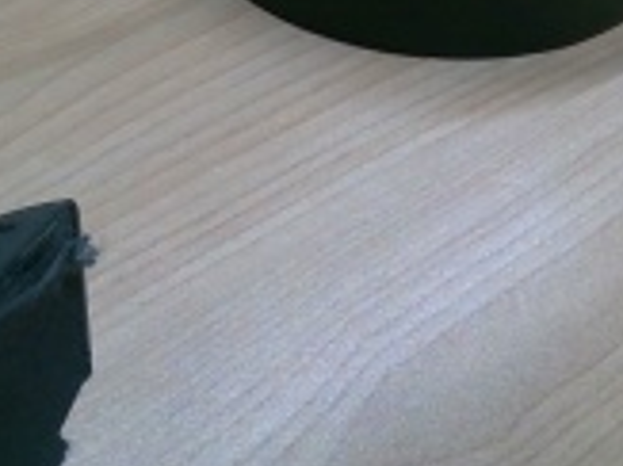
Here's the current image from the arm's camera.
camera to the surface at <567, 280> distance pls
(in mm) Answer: 175 mm
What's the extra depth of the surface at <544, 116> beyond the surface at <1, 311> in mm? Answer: 131 mm
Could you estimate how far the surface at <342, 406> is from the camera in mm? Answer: 156 mm
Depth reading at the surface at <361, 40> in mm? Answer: 219 mm
